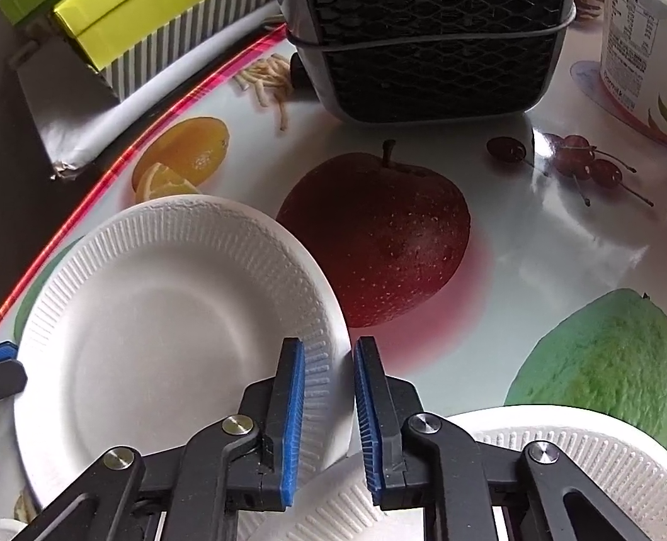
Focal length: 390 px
sensor-to-spot at 531,521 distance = 5.5 cm
camera range to the spot at 608,128 = 15.6 cm
depth of the spot at 385,357 = 13.5 cm
distance the spot at 206,514 to the spot at 531,521 = 6.0 cm
the spot at 191,281 to the spot at 396,477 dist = 12.2 cm
estimated depth of the spot at 191,281 = 15.9 cm
depth of the spot at 276,185 = 18.1 cm
